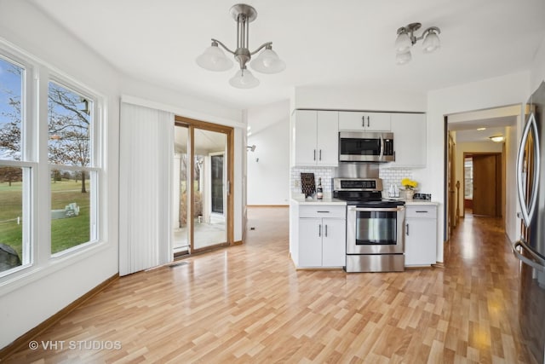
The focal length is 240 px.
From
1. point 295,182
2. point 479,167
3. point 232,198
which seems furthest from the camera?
point 479,167

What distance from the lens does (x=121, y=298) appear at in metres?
2.42

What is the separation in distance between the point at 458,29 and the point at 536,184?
1.38 meters

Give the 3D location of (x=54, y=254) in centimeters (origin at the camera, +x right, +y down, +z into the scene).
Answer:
(-189, 63, 212)

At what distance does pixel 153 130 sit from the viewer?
3.17m

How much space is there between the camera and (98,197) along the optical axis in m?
2.63

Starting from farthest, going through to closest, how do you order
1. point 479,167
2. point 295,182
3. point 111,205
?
point 479,167, point 295,182, point 111,205

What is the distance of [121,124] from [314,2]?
2.48 metres

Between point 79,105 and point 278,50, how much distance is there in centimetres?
205

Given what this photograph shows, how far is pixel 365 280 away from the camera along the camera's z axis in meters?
2.87

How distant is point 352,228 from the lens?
3.09m

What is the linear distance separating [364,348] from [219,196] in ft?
10.4

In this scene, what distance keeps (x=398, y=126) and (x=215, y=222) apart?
10.7ft

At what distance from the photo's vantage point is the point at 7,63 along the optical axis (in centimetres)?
172

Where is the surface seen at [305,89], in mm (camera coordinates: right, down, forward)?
(454, -1273, 3377)

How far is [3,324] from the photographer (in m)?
1.64

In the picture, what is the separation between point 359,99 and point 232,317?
10.2 feet

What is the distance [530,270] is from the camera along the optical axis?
1.53 meters

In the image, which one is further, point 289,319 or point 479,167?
point 479,167

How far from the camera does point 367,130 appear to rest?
11.3 feet

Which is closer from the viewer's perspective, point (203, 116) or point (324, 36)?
point (324, 36)

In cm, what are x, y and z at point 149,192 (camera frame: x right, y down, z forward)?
(-159, 13, 316)

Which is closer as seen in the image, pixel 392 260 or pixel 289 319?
pixel 289 319
